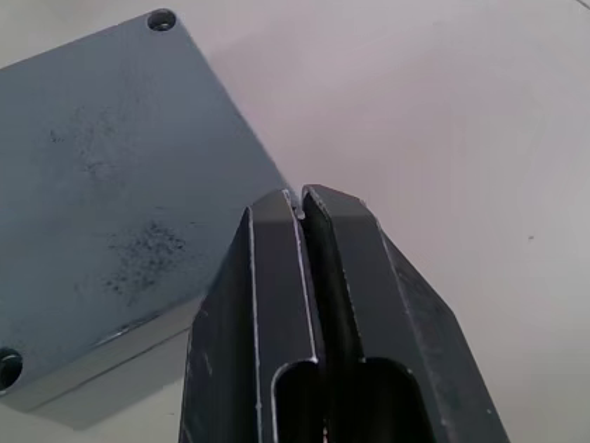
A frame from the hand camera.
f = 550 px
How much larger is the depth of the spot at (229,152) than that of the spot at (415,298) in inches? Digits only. 2.3
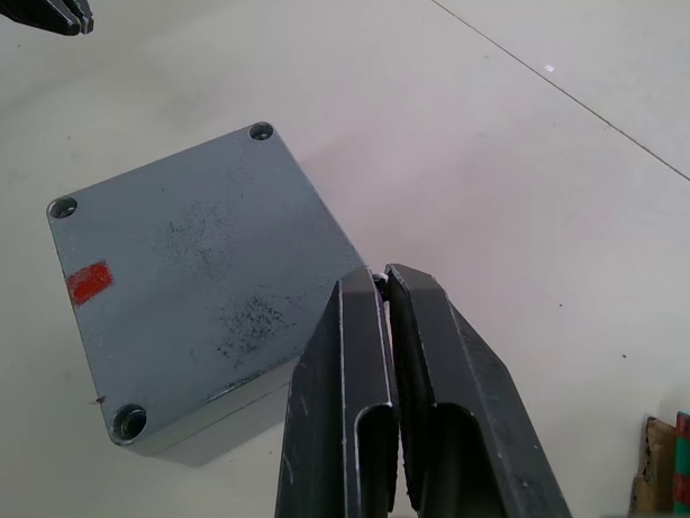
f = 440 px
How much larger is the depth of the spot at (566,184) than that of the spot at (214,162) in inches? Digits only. 2.7
